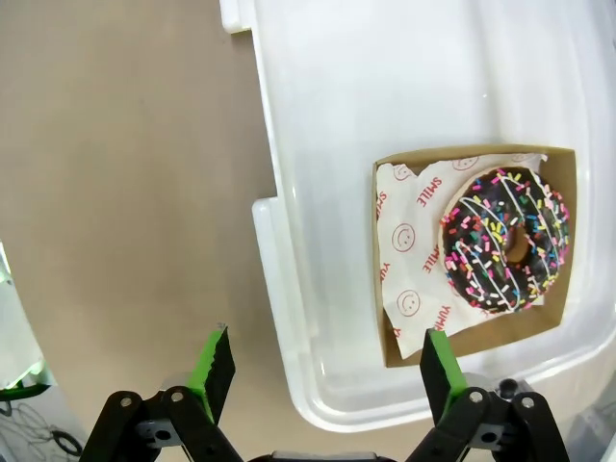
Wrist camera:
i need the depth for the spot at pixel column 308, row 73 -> 19.4 cm
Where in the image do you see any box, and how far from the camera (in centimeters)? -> column 472, row 339, 22.3 cm
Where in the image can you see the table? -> column 126, row 173
